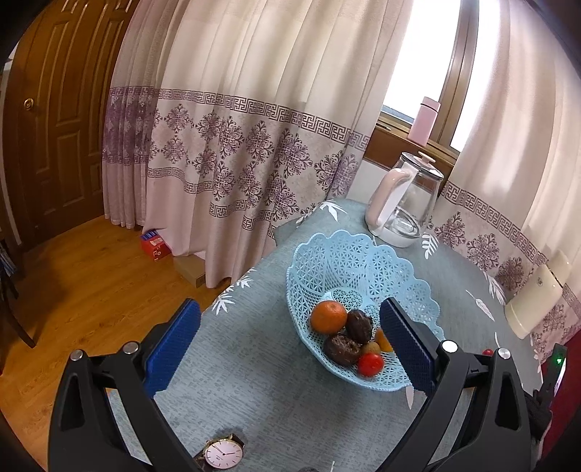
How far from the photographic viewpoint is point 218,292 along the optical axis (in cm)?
107.5

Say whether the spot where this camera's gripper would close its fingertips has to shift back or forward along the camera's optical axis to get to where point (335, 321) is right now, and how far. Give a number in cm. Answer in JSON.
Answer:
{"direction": "forward", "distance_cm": 8.9}

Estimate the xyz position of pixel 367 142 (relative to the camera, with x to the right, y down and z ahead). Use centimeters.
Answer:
(23.6, -28.7, 59.7)

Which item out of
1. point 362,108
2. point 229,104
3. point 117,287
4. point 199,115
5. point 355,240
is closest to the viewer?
point 355,240

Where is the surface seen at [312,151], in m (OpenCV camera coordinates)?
(0.071, -0.258, 0.635)

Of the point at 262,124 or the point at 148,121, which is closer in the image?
the point at 262,124

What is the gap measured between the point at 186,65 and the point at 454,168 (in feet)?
3.611

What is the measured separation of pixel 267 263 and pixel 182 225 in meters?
0.912

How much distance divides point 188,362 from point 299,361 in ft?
0.352

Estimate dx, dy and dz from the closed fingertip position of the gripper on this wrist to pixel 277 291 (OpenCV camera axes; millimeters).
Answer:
(-13, 31, 137)

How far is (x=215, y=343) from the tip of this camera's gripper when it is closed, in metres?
0.115

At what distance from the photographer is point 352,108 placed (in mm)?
537

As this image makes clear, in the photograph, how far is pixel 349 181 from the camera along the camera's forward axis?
0.670m

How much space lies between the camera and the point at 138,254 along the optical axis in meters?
1.093

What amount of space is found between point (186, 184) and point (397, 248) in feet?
2.891

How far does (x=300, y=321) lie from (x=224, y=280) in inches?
37.37

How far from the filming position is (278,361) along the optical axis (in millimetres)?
193

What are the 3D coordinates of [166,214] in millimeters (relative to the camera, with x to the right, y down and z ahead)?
(-668, -132, 1097)

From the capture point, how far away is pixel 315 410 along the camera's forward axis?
6.33 inches

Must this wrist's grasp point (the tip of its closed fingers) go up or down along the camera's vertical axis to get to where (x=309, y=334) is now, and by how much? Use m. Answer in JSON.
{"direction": "down", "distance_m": 0.067}

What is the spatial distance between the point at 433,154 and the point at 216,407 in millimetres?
749

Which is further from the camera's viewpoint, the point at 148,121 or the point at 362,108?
the point at 148,121

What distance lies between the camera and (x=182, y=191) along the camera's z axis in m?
0.969

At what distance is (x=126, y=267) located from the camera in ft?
3.261

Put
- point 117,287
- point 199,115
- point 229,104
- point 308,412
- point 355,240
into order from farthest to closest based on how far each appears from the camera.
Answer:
point 117,287
point 199,115
point 229,104
point 355,240
point 308,412

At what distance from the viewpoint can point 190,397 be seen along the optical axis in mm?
141
